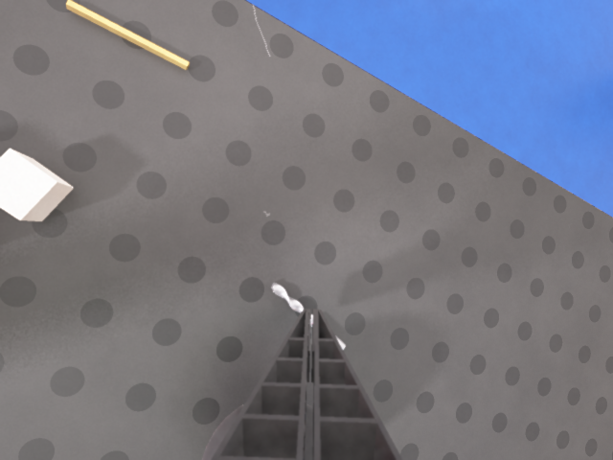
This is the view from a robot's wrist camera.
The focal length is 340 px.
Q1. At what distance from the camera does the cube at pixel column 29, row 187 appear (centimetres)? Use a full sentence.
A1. The camera is separated from the cube at pixel column 29, row 187 by 13.8 cm.

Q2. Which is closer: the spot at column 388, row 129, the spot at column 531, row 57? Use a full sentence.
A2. Measured from the camera, the closer of the spot at column 388, row 129 and the spot at column 531, row 57 is the spot at column 388, row 129.

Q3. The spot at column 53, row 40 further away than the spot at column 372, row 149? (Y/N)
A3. N

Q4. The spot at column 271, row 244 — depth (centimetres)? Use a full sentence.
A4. The camera is separated from the spot at column 271, row 244 by 19.0 cm.

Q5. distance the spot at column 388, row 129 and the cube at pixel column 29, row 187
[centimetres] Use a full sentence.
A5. Between the spot at column 388, row 129 and the cube at pixel column 29, row 187, the distance is 18.6 cm.

